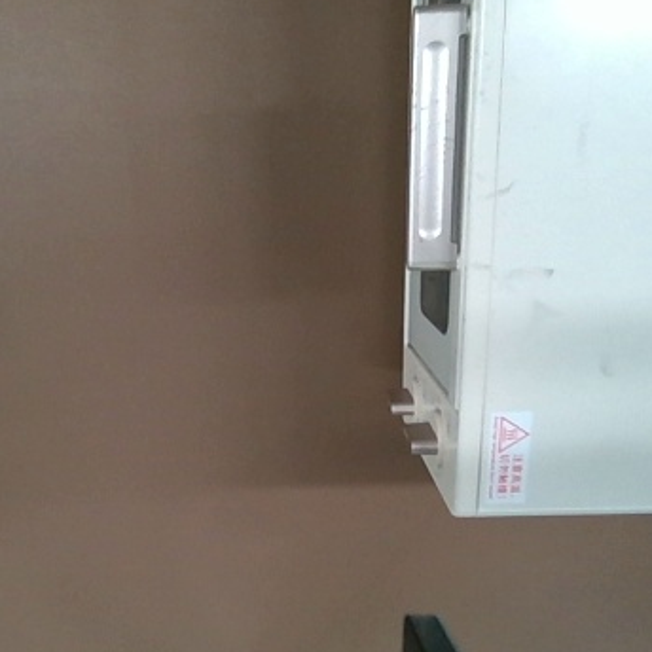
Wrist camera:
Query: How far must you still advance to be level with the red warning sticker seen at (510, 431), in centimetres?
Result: 25.0
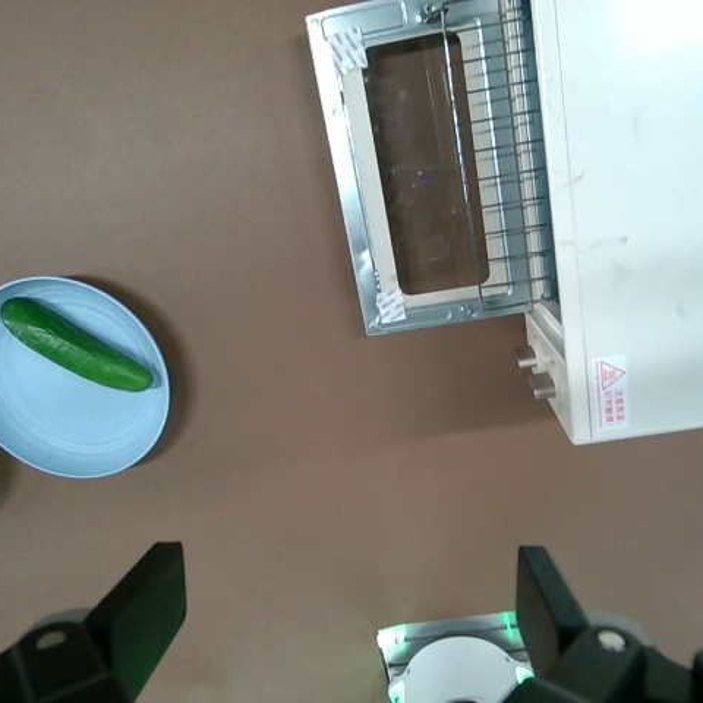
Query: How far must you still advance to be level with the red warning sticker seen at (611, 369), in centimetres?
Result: 23.3
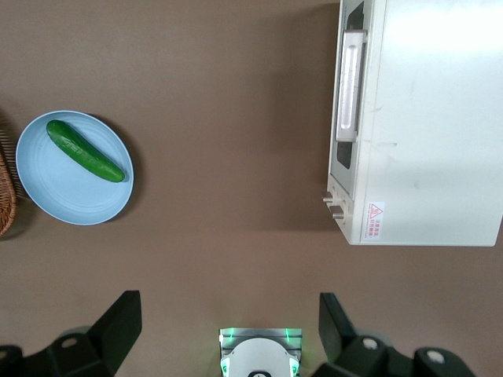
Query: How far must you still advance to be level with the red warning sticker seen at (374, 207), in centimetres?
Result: 25.0
